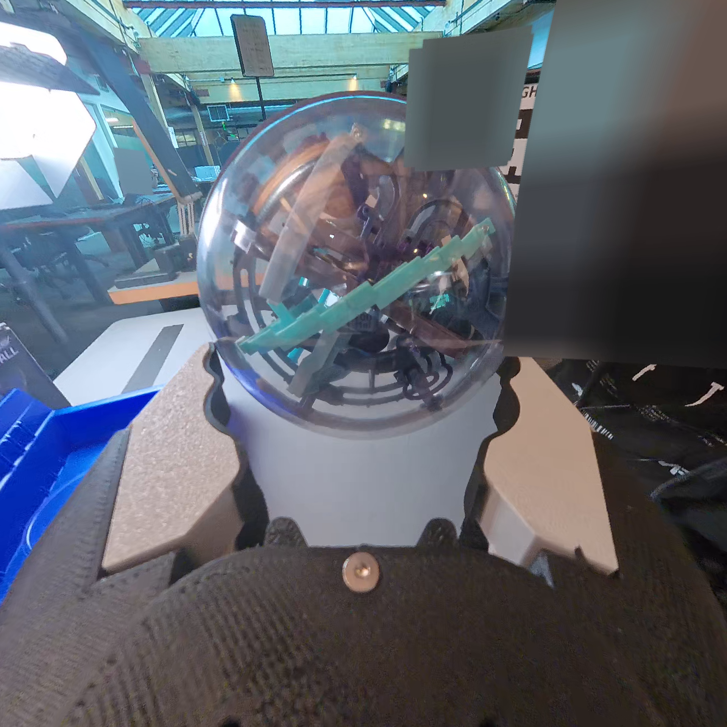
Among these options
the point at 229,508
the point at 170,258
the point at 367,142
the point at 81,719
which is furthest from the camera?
the point at 170,258

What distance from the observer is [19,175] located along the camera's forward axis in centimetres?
53.6

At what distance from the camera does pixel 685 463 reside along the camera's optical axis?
0.857ft

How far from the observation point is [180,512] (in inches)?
2.46

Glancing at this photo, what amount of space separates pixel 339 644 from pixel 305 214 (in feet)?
0.37

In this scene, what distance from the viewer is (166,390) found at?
0.10 metres

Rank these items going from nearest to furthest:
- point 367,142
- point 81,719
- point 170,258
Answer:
1. point 81,719
2. point 367,142
3. point 170,258

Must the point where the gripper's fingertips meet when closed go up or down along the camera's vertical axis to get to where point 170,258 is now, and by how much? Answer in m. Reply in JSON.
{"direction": "up", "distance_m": 0.277}

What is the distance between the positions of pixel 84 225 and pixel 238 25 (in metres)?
1.92

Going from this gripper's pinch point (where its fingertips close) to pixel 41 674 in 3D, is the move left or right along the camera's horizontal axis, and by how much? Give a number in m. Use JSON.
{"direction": "left", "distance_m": 0.045}

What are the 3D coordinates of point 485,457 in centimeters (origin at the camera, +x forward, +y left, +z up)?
(7.5, -3.0, -2.3)

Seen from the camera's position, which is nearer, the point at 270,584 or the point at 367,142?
the point at 270,584

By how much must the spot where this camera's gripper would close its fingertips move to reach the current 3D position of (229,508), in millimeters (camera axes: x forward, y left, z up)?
(-87, 29, -46)

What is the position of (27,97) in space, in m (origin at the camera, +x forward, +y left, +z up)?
(0.438, 0.482, 0.382)

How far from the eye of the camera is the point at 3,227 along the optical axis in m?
2.61

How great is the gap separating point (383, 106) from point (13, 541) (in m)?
0.49

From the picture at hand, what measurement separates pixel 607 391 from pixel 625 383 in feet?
0.06

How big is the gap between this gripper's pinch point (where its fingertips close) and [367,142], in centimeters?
7.8

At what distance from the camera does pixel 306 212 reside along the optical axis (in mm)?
107

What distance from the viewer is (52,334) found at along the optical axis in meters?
0.66

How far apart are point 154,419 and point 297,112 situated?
0.363 feet

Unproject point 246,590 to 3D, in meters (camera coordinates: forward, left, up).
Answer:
(0.048, 0.018, -0.036)

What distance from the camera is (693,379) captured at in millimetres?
259

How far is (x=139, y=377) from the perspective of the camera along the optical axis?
0.56m

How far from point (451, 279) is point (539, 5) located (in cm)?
765.7

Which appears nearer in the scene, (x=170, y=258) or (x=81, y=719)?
(x=81, y=719)

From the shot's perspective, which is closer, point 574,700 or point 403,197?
point 574,700
